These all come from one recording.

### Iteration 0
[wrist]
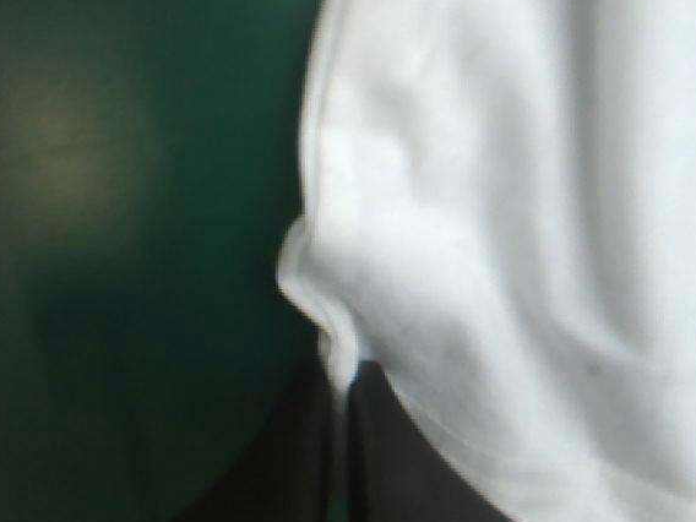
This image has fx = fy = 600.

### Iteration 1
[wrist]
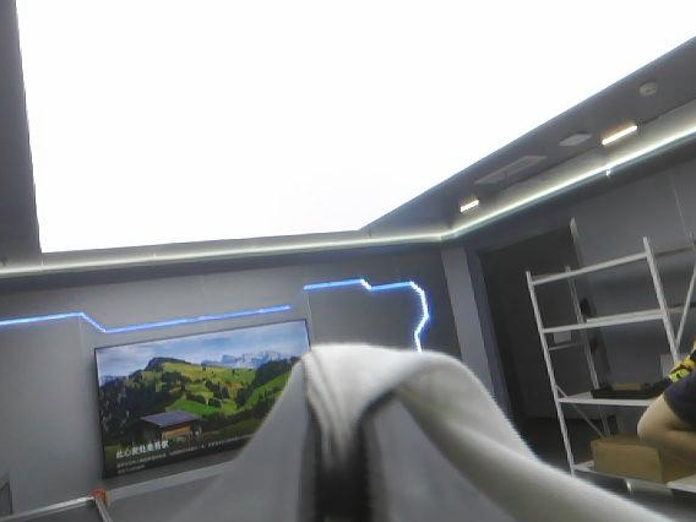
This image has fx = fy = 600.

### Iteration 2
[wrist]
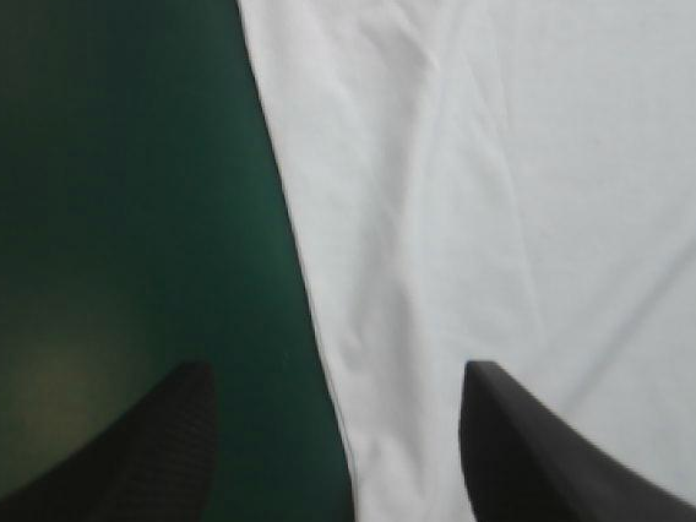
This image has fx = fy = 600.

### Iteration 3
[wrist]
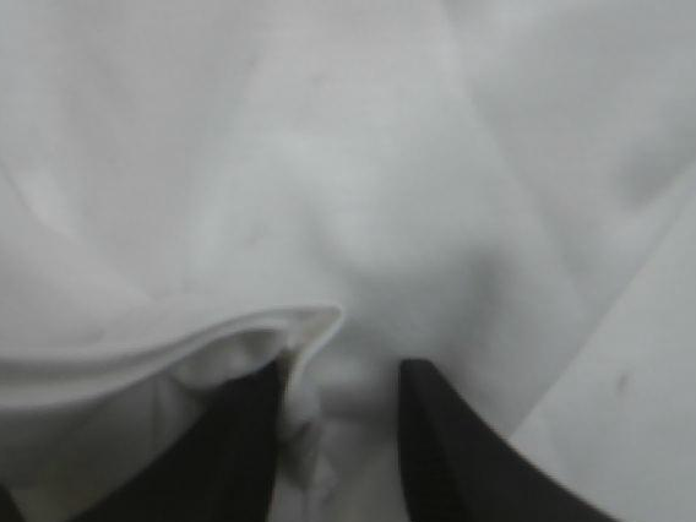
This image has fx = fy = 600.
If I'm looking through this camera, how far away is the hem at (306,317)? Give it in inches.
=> 5.1 in
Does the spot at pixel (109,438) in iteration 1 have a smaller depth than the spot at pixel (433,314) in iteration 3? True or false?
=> False
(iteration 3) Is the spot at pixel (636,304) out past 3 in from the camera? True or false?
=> True
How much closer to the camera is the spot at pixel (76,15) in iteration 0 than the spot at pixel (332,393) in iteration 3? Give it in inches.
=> 1.4 in
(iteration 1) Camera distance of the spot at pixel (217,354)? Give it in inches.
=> 196.1 in
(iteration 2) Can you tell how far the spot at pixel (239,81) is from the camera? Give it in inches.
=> 12.0 in
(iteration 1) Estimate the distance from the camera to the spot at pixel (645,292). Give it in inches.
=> 193.4 in
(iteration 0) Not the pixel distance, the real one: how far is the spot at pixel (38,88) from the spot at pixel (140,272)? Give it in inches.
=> 1.4 in
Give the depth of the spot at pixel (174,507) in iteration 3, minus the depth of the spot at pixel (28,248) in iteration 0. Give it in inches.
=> -1.6 in
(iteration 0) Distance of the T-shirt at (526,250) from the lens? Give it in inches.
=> 4.8 in
